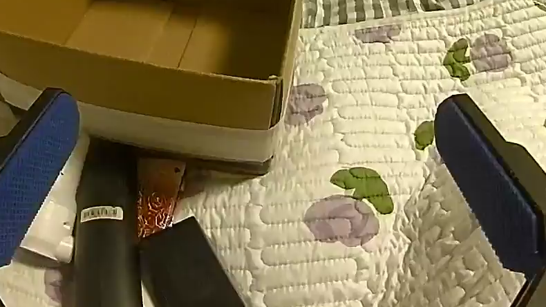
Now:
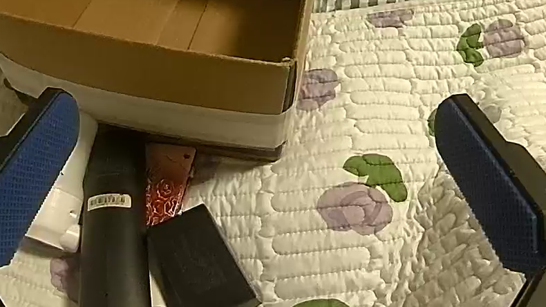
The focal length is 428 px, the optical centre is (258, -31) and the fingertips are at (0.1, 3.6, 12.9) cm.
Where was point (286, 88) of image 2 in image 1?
[273, 105]
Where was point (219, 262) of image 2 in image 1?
[209, 273]
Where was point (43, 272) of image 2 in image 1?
[37, 282]
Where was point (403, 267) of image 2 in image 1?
[389, 277]
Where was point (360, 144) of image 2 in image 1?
[347, 158]
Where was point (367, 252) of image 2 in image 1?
[354, 263]
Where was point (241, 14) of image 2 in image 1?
[231, 30]
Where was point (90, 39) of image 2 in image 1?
[82, 56]
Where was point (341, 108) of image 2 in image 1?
[329, 122]
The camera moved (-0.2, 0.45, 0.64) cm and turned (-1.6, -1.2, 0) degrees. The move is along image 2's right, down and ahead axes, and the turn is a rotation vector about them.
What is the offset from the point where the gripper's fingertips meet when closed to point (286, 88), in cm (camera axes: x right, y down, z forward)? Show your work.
In image 1: (273, 105)
Lens distortion: small
Corrected for the turn = (273, 105) rotated by (1.6, 1.2, 0) degrees = (282, 92)
Parallax in x = 282 - 286 = -4 px, too small to triangulate
Depth by eye: about 22.0 cm
Right of the camera: about 1.5 cm
Down from the camera: about 6.3 cm
From the fingertips = (right, down, depth) - fingertips = (1.5, 6.3, 22.0) - (0.1, 3.6, 12.9) = (1.4, 2.7, 9.1) cm
Between the fingers? no
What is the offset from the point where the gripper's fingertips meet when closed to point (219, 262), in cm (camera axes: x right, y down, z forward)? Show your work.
In image 1: (209, 273)
Lens distortion: too large to triangulate
Depth by eye: about 18.2 cm
Right of the camera: about -2.0 cm
Down from the camera: about 15.1 cm
From the fingertips = (right, down, depth) - fingertips = (-2.0, 15.1, 18.2) - (0.1, 3.6, 12.9) = (-2.1, 11.5, 5.3) cm
Between the fingers? no
